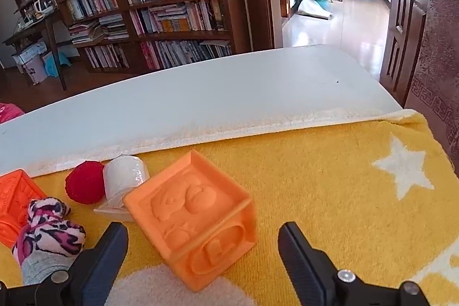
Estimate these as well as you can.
(1) Which way would you flick the white bottle at (125, 177), right or left from the camera's view, to shrink its gap to the lighter orange cube at (194, 224)?
Solution: right
(2) Which is nearer to bumping into the top border of the picture: the white bottle at (125, 177) or the lighter orange cube at (194, 224)?
Solution: the white bottle
(3) After img = np.flipud(img), which side of the white bottle at (125, 177) is the lighter orange cube at (194, 224) on, left or right?
Solution: right
(4) If depth keying removed only the more distant of the lighter orange cube at (194, 224) and the white bottle at (125, 177), would the white bottle at (125, 177) disappear from the picture?
Solution: yes
(5) If a radar at the camera scanned the scene, which of the lighter orange cube at (194, 224) or the white bottle at (125, 177) would give the shorter echo delay?
Solution: the lighter orange cube
